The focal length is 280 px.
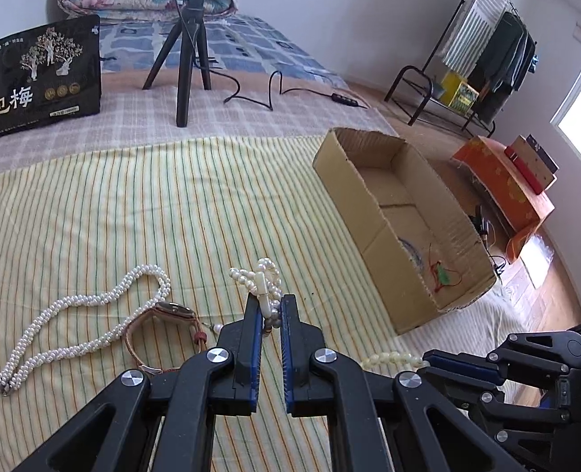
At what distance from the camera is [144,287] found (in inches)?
7.82

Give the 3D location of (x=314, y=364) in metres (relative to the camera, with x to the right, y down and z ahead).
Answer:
(0.008, 0.038, 0.076)

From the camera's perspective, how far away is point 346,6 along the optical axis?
1293 mm

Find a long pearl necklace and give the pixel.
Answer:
[89, 320]

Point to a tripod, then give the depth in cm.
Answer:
[188, 61], 30.5 cm

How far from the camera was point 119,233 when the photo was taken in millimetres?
216

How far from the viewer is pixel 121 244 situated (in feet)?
0.69

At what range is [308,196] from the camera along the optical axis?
1.076 ft

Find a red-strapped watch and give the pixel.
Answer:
(161, 320)

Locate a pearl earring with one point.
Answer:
(217,327)

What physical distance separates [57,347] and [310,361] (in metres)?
0.20

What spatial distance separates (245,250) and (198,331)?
0.311 feet

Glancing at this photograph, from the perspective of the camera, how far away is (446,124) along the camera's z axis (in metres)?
2.21

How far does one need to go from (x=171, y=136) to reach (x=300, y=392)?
337 mm

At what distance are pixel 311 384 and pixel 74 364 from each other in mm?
185

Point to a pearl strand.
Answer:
(263, 283)

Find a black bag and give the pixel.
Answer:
(31,75)

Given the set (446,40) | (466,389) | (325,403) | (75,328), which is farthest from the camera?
(446,40)

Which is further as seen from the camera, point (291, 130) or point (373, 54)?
point (373, 54)

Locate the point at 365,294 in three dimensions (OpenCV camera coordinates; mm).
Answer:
(78, 60, 273)

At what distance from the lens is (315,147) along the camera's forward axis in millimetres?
407

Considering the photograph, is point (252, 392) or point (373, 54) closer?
point (252, 392)

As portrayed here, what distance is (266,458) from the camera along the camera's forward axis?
15.4 cm
